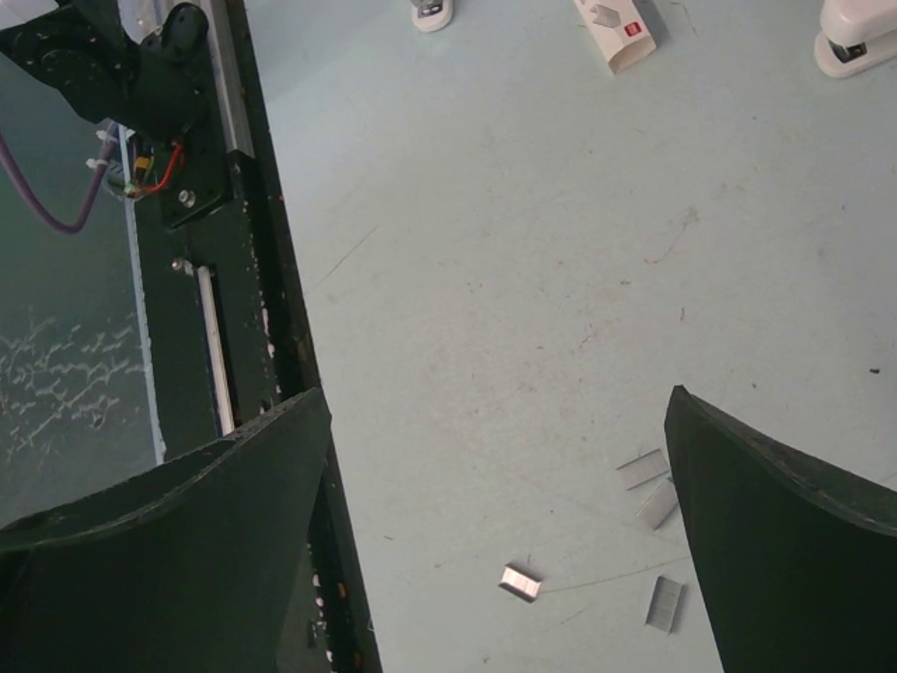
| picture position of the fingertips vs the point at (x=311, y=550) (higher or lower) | higher |
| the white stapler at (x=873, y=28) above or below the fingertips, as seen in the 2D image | above |
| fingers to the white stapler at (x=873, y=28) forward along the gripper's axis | 21 centimeters |
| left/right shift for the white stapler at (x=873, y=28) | right: 18 centimeters |
